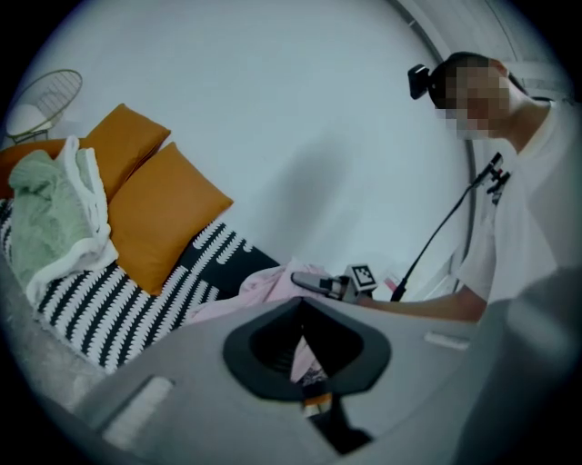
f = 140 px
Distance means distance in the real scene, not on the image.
distance from the spot at (359, 208) to the spot at (373, 286) is roughly 71.4 cm
The spot at (240, 164) lies at roughly 63.3 cm from the camera.
In terms of distance to the camera, between the spot at (407, 160) and the spot at (215, 255) the larger belongs to the spot at (407, 160).
As the crow flies, the spot at (232, 221) to the spot at (407, 160) is 130.0 cm.
